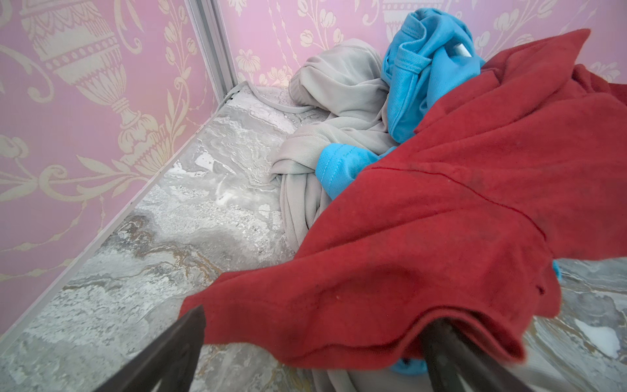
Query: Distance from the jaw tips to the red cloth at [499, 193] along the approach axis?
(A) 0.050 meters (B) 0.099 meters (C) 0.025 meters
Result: A
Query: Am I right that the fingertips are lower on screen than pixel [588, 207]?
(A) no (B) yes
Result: B
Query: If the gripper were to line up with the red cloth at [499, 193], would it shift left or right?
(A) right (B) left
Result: A
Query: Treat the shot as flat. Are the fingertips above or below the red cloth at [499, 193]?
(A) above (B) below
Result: B
